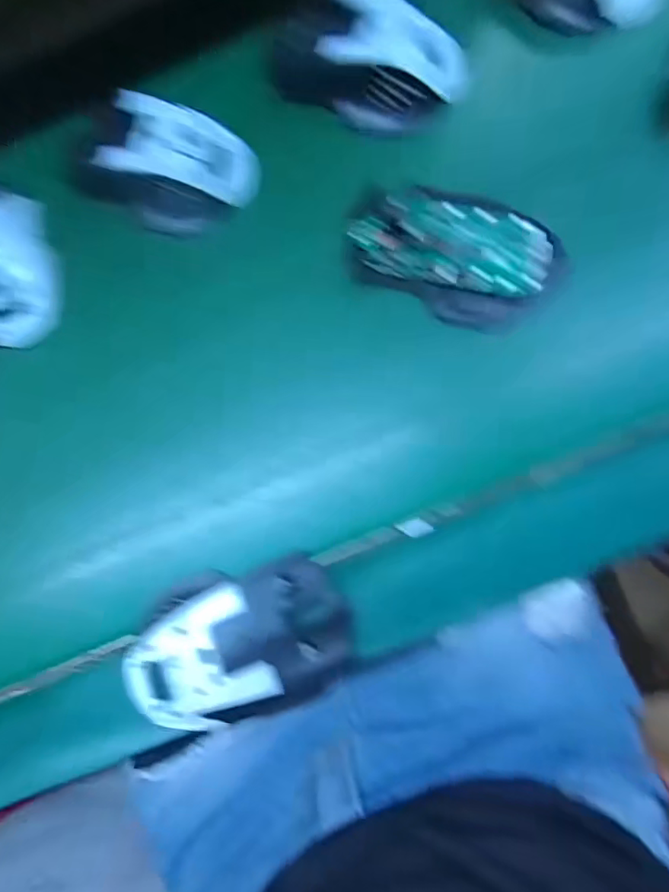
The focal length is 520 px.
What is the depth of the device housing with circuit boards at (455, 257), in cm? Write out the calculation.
Edge pixels: (359, 200), (547, 293)
Physical size ≈ 11.8 cm
Size in pixels = sqrt((547 - 359)^2 + (293 - 200)^2) = 210 px
Depth = focal length * physical size / size in pixels = 520 * 11.8 / 210 = 29.2 cm
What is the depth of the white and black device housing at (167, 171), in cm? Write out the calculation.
Edge pixels: (98, 121), (248, 204)
Physical size ≈ 10.5 cm
Size in pixels = sqrt((248 - 98)^2 + (204 - 121)^2) = 171 px
Depth = focal length * physical size / size in pixels = 520 * 10.5 / 171 = 31.9 cm
